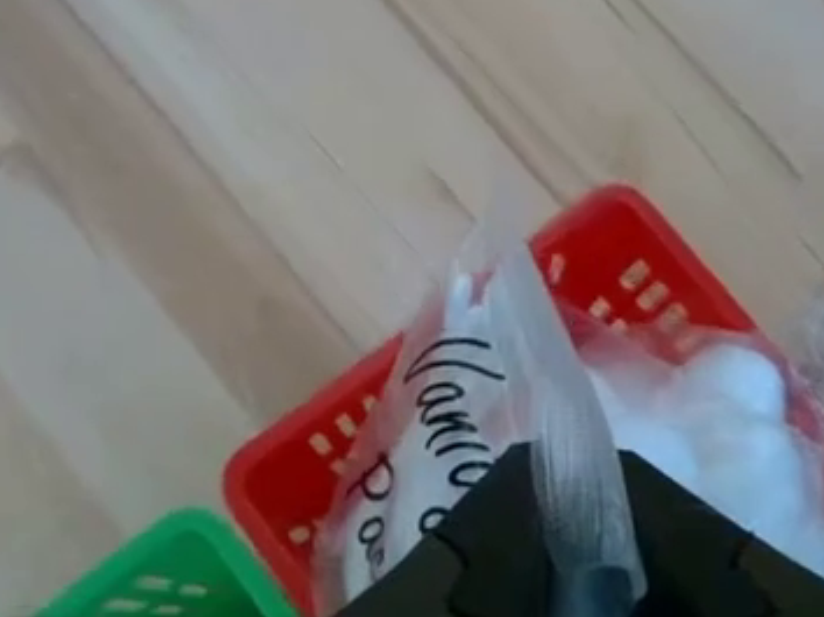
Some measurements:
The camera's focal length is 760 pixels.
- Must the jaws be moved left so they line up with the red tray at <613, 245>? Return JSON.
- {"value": false}
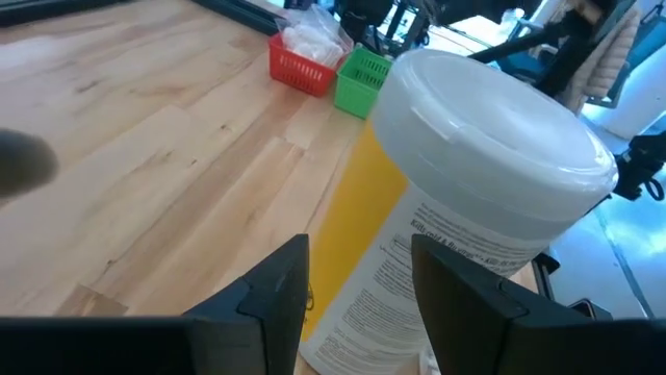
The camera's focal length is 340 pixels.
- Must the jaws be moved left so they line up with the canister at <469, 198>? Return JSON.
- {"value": false}
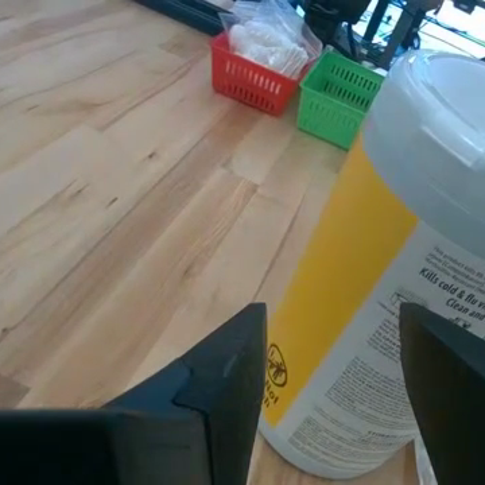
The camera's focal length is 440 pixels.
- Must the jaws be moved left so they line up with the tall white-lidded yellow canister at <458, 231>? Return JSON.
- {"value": false}
